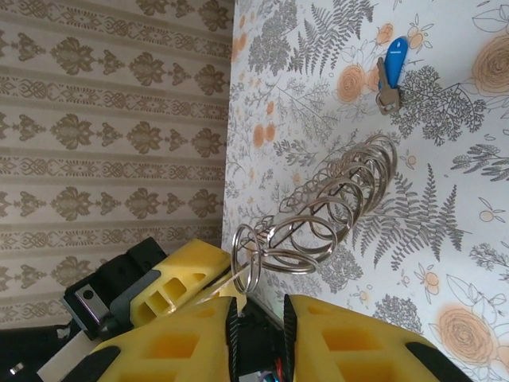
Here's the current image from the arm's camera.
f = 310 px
> what length is the blue oblong plastic-tagged key
1.5 in
> please estimate depth for the blue oblong plastic-tagged key
10.9 in
